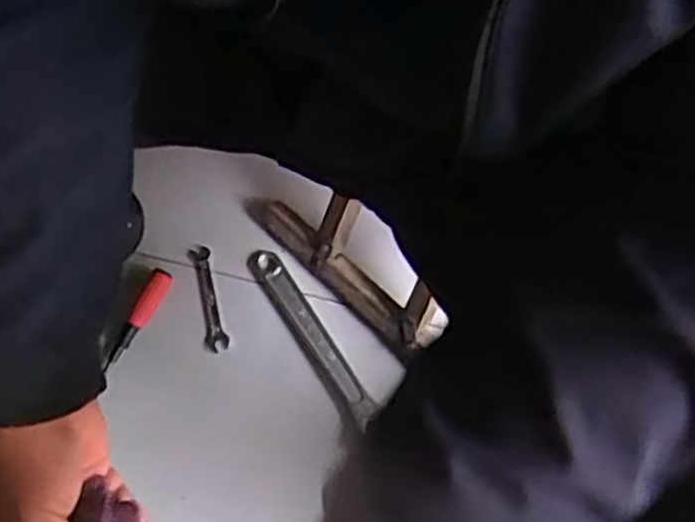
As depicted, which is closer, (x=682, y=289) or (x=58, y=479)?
(x=682, y=289)

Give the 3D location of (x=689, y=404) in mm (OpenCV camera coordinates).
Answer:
(127, 54, 294)

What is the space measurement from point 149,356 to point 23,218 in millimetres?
455

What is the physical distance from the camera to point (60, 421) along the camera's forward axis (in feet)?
1.533

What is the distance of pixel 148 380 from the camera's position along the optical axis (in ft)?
2.778

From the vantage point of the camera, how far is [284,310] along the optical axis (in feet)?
2.813

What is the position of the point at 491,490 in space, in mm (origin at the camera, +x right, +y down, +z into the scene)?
(54, 86, 296)

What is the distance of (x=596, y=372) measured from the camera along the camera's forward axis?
30.4cm

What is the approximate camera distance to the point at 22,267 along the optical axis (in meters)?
0.422

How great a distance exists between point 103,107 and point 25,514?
0.240m

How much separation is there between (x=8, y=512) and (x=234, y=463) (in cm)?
37.7

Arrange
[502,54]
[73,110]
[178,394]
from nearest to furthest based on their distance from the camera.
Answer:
[502,54] → [73,110] → [178,394]

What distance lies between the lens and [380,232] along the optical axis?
0.841m

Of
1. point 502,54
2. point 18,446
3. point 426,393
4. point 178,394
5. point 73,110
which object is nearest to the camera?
point 502,54

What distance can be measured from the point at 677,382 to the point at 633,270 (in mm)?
44

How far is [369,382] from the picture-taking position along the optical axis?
2.776 ft

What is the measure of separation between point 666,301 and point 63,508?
358mm

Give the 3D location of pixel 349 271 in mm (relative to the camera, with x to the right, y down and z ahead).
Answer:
(3, 12, 870)

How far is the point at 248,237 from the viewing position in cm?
88.9

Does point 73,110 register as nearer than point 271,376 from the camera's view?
Yes

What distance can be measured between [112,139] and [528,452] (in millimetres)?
268

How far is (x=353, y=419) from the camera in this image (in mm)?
826

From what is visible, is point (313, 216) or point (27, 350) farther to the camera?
point (313, 216)
